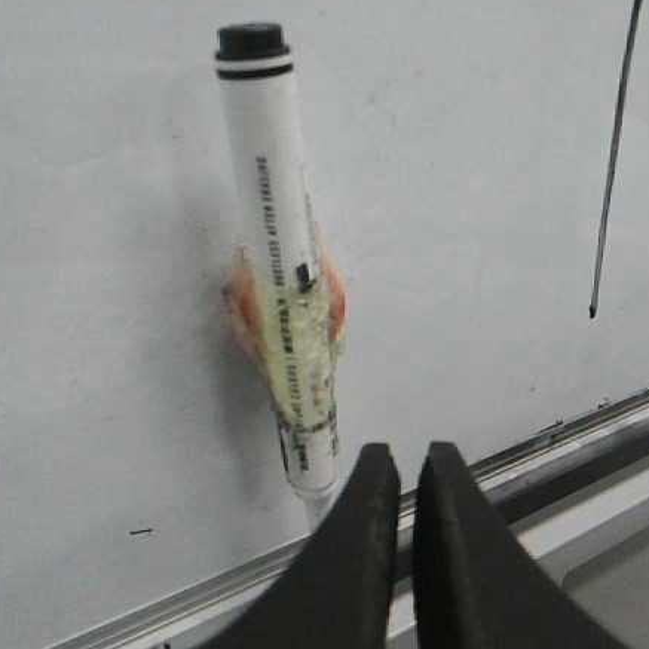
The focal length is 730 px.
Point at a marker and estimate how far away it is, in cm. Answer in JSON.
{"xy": [276, 260], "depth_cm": 15.5}
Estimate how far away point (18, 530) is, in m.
0.165
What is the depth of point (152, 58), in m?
0.148
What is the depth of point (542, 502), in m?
0.268
